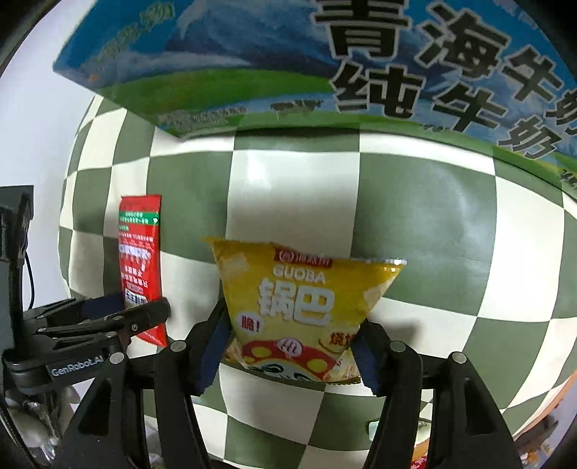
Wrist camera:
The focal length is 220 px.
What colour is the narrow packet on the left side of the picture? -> Mostly red
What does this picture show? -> A black robotic gripper is positioned around a yellow Guoba snack bag on a checkered surface, with a large printed box and a narrow red packet nearby.
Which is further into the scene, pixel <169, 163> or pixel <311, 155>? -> Pixel <169, 163>
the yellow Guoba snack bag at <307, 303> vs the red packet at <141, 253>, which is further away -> The red packet
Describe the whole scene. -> A black gripper reaches in from the bottom with its jaws on either side of a yellow snack bag, which rests on a green and white checkered surface. A blue and green box with large dark Chinese characters sits along the top, and a slim red packet lies on the left. Another black gripper-like device marked "realman" is at the left edge.
